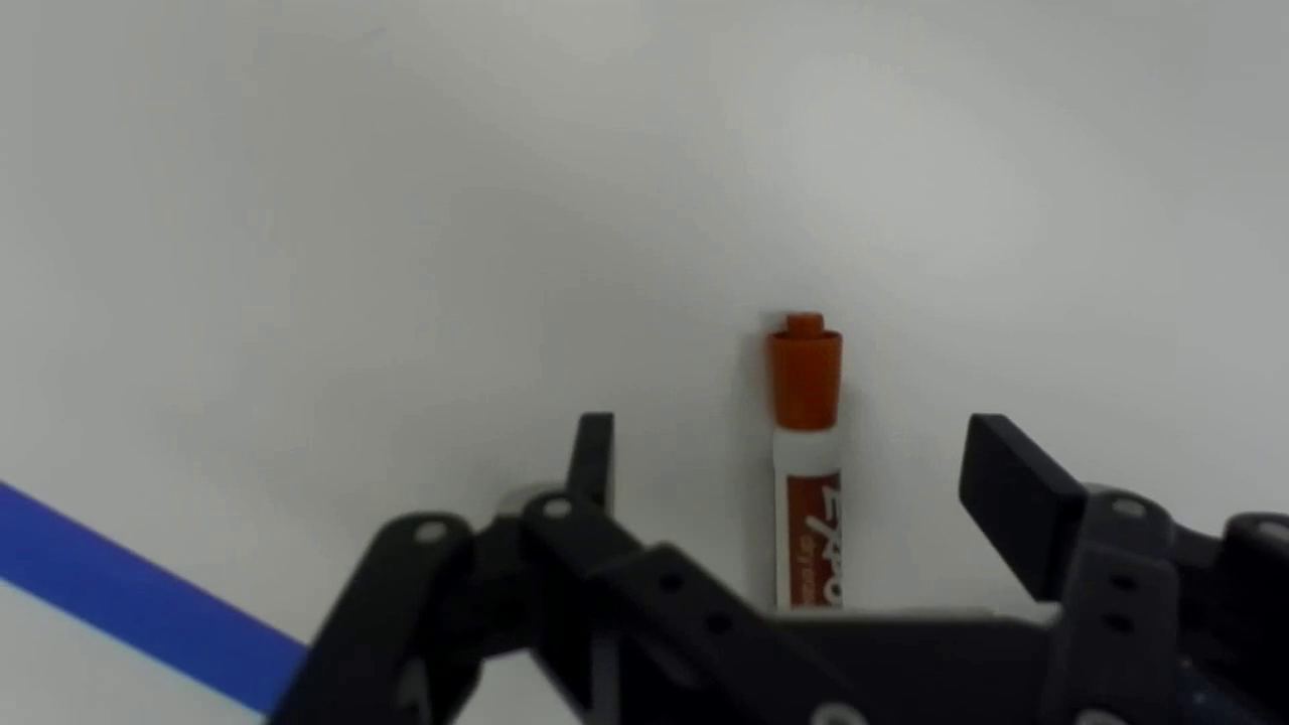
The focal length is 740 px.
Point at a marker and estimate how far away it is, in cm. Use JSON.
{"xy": [803, 345], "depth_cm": 17.9}
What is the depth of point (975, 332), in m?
0.192
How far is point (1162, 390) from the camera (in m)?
0.198
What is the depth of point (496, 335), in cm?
18.4
